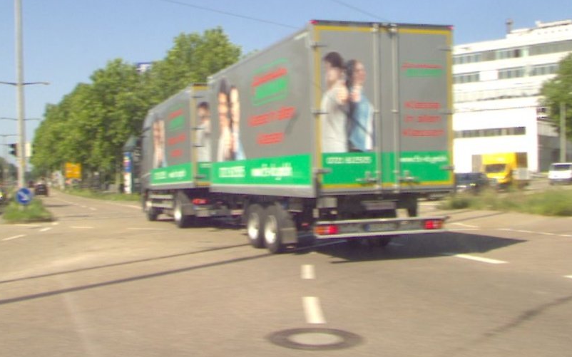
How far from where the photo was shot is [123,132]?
205 ft

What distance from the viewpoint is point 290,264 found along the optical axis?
11.6 metres

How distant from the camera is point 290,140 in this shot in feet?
39.0

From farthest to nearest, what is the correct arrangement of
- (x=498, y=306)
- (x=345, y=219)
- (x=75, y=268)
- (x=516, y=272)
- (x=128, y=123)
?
(x=128, y=123)
(x=345, y=219)
(x=75, y=268)
(x=516, y=272)
(x=498, y=306)

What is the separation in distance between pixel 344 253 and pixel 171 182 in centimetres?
896

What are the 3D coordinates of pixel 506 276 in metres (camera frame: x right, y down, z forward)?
(3.04, 1.32, 10.12)

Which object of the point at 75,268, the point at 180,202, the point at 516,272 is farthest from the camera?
the point at 180,202

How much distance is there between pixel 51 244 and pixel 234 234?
14.7 feet

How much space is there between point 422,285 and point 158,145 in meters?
14.6

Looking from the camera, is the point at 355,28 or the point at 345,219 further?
the point at 345,219

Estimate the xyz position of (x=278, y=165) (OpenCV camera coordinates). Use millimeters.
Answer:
(-163, -214, 12381)

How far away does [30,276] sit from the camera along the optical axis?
10.4m

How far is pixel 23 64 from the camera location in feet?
84.0

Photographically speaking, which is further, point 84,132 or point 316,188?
point 84,132

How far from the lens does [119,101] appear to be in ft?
209

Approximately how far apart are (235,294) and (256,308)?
1000 millimetres

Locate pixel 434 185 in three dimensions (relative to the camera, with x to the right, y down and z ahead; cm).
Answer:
(231, 11, 1140)

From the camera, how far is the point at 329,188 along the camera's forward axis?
422 inches

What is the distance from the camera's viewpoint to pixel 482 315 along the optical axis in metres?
7.48

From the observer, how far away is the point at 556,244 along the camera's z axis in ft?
46.8

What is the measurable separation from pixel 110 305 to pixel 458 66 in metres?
6.53

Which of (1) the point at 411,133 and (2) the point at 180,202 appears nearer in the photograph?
(1) the point at 411,133

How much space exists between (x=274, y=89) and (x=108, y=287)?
4.90m
